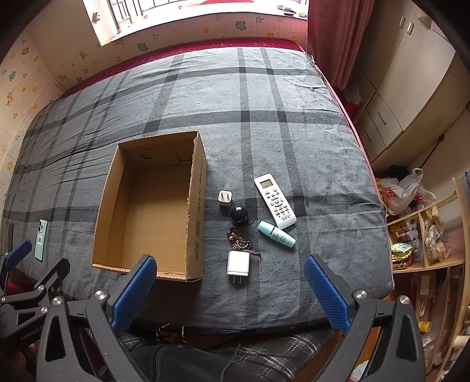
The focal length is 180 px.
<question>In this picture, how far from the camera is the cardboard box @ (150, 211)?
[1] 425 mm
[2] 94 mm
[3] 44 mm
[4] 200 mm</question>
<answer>[1]</answer>
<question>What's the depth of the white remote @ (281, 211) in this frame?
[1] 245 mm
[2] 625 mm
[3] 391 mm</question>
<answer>[3]</answer>
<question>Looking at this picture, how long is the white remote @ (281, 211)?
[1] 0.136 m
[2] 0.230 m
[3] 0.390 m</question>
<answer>[1]</answer>
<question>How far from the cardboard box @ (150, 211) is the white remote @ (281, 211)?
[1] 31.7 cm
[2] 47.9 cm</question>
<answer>[1]</answer>
